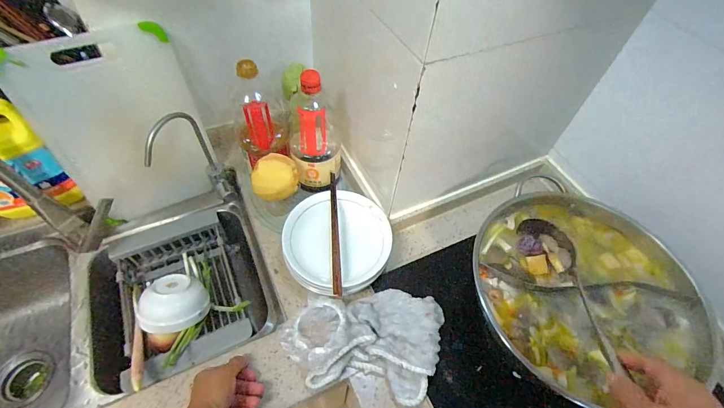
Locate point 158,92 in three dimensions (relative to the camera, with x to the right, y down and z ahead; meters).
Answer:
(-0.403, -0.221, 0.688)

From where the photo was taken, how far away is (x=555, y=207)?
582 millimetres

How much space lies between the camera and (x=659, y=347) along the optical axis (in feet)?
1.544

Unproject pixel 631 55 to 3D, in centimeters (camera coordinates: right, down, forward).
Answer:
(45.6, -25.2, 58.8)

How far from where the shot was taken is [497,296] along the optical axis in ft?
1.627

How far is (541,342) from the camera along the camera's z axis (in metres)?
0.465

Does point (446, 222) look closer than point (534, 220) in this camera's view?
No

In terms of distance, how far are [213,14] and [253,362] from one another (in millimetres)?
614

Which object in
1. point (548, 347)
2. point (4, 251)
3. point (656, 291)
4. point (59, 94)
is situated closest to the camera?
point (548, 347)

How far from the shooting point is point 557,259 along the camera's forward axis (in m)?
0.526

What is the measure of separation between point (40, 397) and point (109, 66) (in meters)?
0.691

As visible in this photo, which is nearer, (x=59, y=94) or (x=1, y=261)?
(x=59, y=94)

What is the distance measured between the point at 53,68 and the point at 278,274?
0.520m

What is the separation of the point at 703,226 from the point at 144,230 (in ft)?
3.333

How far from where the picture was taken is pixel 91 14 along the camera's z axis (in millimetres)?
542

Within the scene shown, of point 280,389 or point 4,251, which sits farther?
point 4,251

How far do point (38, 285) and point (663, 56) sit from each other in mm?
1335

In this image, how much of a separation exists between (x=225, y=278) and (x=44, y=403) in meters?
0.441

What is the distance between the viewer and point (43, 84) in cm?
59.0

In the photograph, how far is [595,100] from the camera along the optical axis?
0.663m

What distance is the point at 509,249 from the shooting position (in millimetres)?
544

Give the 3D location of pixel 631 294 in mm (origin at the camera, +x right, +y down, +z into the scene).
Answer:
(394, 132, 509)

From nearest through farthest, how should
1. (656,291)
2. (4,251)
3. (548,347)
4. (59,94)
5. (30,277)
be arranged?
(548,347) → (656,291) → (59,94) → (4,251) → (30,277)
